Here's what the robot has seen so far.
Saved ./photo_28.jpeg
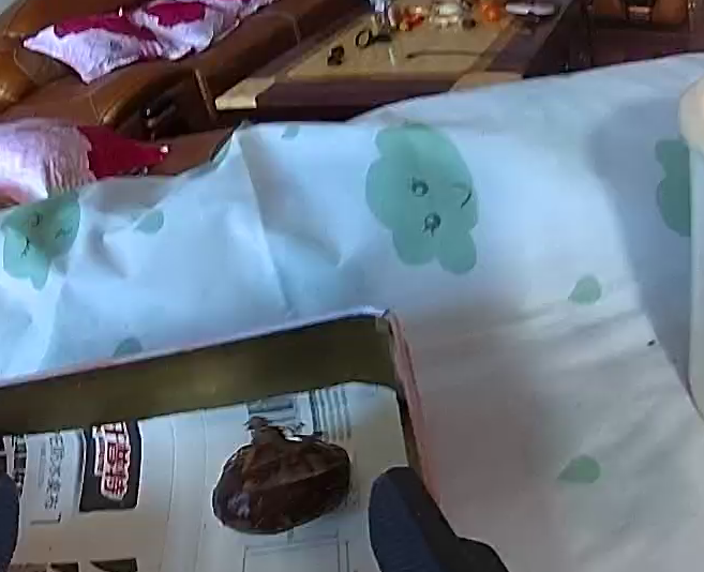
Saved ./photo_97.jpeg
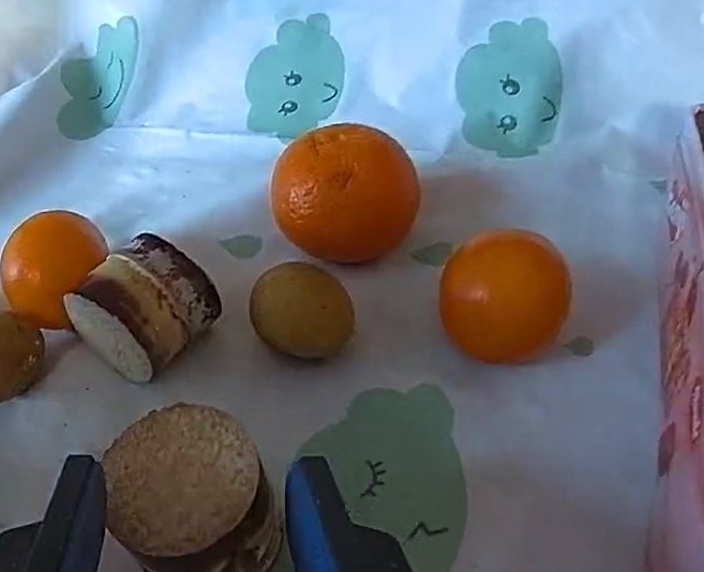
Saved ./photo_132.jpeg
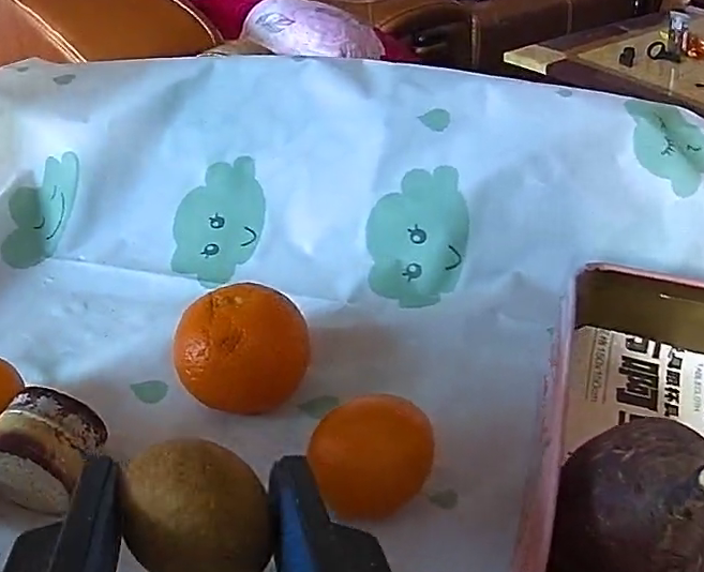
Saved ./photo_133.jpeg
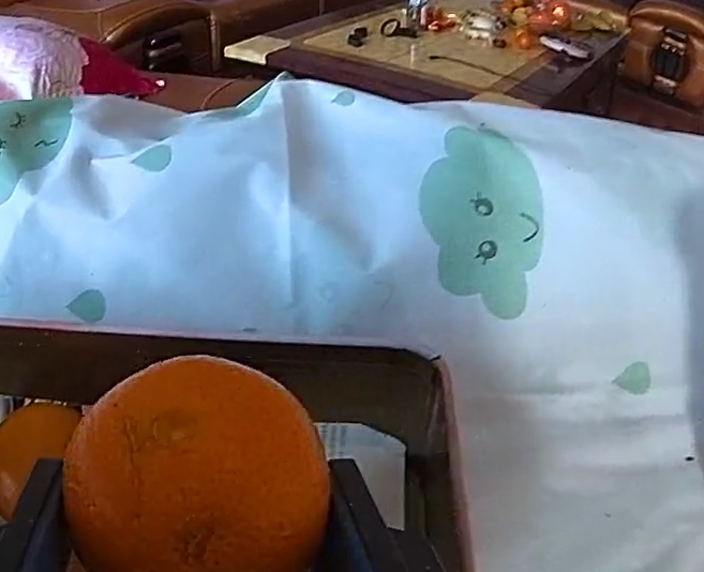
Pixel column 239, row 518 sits 0.09 m from the camera.
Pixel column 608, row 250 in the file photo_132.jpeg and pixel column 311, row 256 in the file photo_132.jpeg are 0.13 m apart.
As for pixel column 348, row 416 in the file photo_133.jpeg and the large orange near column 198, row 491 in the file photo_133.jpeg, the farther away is pixel column 348, row 416 in the file photo_133.jpeg.
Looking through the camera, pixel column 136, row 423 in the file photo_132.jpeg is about 0.22 m away.
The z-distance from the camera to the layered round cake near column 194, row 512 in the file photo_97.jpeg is 0.11 m.
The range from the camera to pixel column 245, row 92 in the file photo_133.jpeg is 1.45 m.
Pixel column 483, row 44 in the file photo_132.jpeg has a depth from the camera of 2.19 m.
